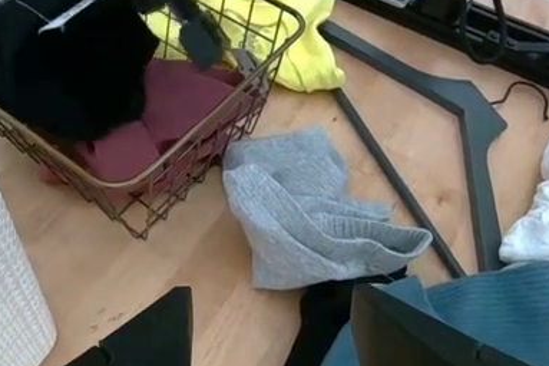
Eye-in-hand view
Depth-wise, along the approach, the blue-grey cloth at 503,306 lies in front of the fingers by 8 inches.
The along-axis distance from the fingertips to the black cloth at 60,76 works out to 11 inches.
The basket at 138,200 is located 12 inches from the end effector's fingertips.
To line up with the black cloth at 60,76, the gripper must shift left.
The side of the gripper that the blue-grey cloth at 503,306 is on is the right.
